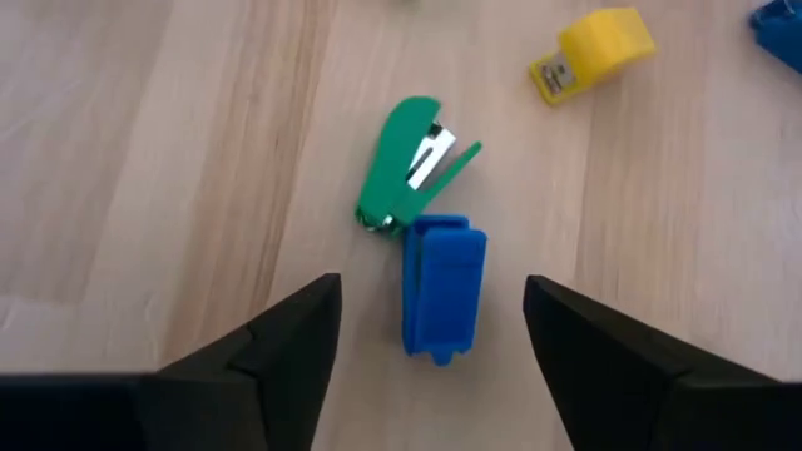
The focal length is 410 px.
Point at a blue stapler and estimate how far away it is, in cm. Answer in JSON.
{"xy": [444, 246], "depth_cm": 10.3}
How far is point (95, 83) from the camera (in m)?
0.114
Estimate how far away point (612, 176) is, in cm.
14.2
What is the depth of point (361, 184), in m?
0.124
